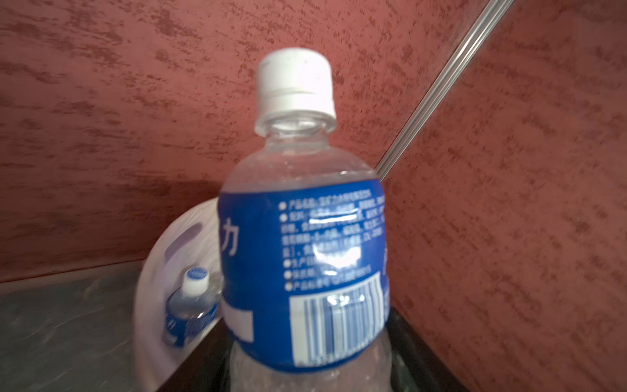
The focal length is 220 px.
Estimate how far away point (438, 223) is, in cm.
64.6
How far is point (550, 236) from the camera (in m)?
0.478
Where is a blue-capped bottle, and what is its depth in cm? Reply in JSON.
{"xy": [305, 305], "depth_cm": 6.0}
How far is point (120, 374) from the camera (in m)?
0.343
